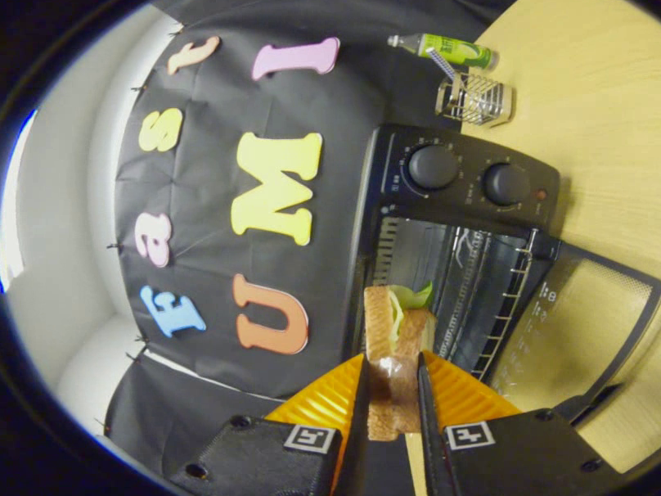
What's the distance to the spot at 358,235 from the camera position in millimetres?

170 mm.

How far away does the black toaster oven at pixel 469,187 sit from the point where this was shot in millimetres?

147 mm.

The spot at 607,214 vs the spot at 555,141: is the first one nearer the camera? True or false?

True.

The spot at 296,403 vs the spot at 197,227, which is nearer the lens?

The spot at 296,403.

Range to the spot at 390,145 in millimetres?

150 mm.

